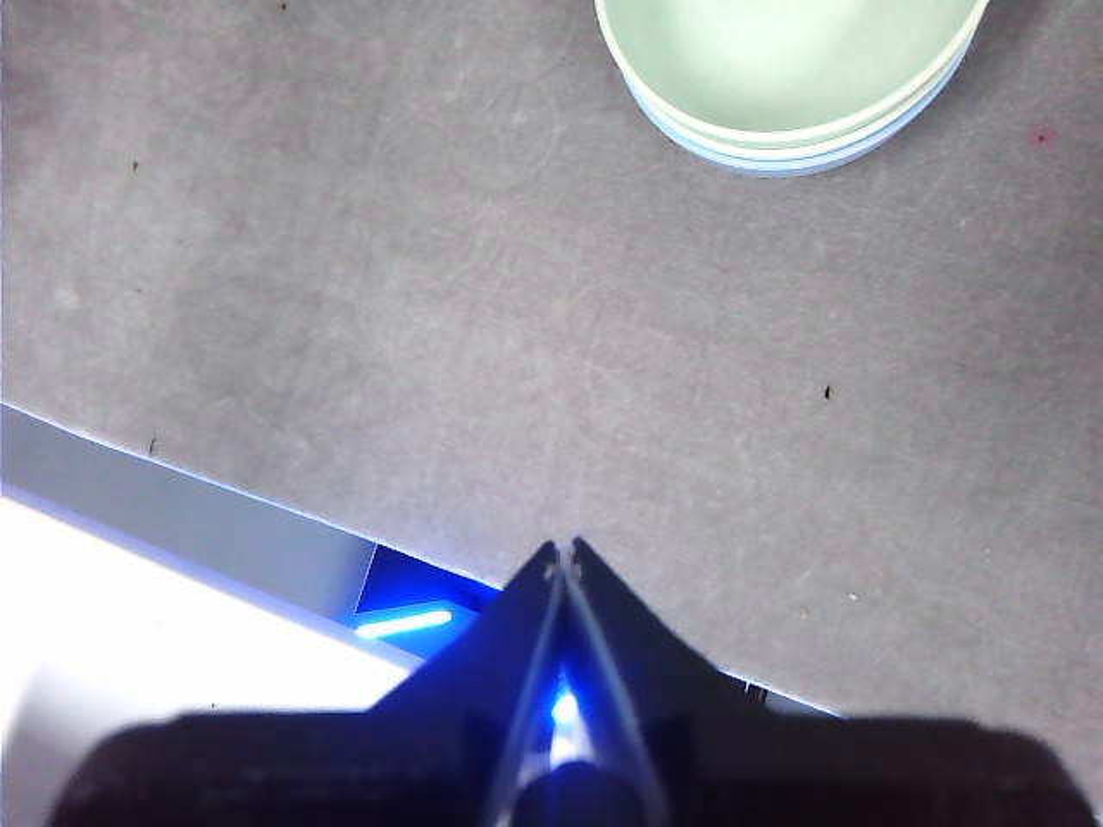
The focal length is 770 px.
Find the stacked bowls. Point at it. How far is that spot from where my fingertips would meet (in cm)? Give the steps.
Where the fingertips would meet: pixel (571, 597), depth ≈ 12.3 cm
Stacked bowls: pixel (795, 78), depth ≈ 34.0 cm
Forward = object depth − fingertip depth = 34.0 − 12.3 = 21.7 cm
Right of the fingertips ≈ 9.9 cm
Down from the fingertips ≈ -17.4 cm
Distance = √(forward² + right² + down²) = √(21.7² + 9.9² + (-17.4)²) = 29.5 cm
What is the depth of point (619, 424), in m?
0.358
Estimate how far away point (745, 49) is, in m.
0.346
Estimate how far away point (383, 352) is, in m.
0.391
